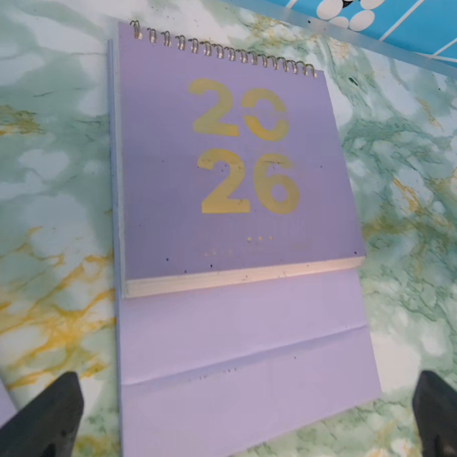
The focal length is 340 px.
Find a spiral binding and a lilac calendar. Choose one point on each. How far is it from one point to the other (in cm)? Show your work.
Spiral binding: at (206, 48), depth ≈ 21.7 cm
Lilac calendar: at (237, 196), depth ≈ 19.5 cm
Gap in the image plane ≈ 9.0 cm
Depth gap = 21.7 - 19.5 = 2.2 cm
Total distance = sqrt(gap in the image plane^2 + depth gap^2) = sqrt(9.0^2 + 2.2^2) = 9.3 cm
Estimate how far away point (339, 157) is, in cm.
24.0
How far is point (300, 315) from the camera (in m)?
0.204
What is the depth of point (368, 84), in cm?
30.3
